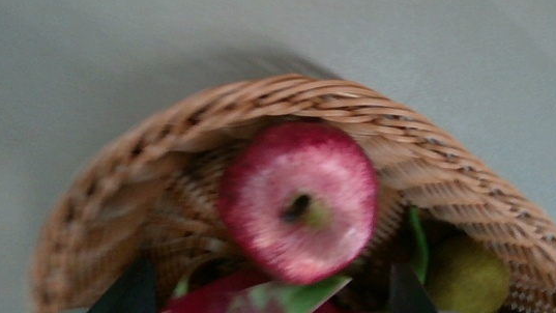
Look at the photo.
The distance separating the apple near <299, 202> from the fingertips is 4 cm.
